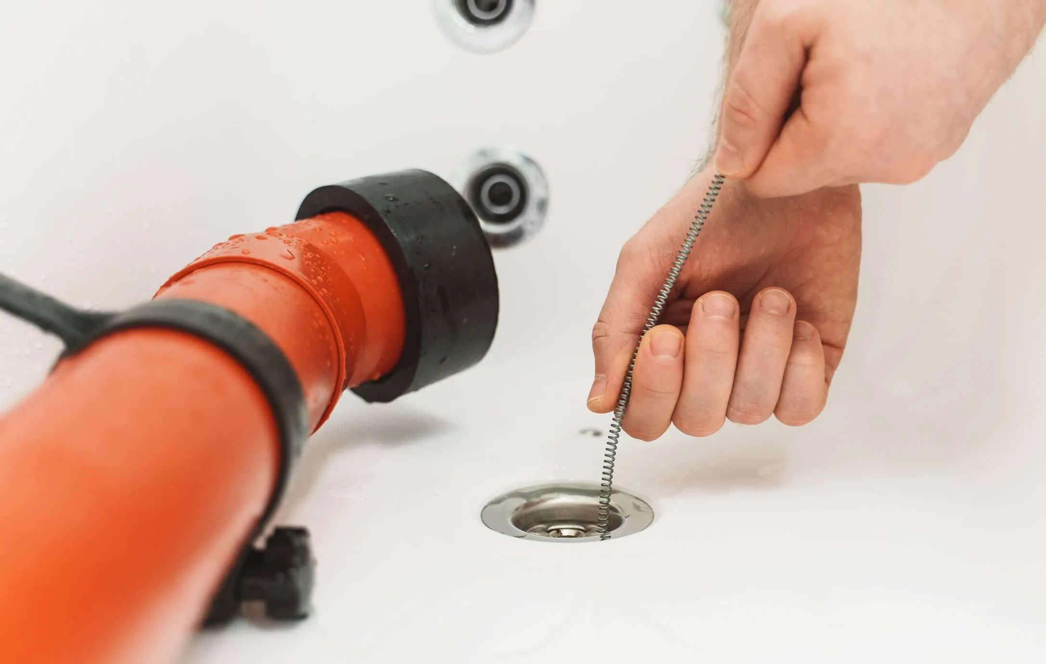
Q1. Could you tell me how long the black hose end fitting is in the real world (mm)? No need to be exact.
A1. About 81 millimeters.

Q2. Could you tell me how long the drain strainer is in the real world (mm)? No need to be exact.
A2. About 65 millimeters.

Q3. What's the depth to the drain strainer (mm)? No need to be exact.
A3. The depth is 523 millimeters.

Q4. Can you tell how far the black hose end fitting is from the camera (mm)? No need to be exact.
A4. Looks like 521 millimeters.

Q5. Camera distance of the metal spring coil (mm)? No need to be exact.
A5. About 528 millimeters from the camera.

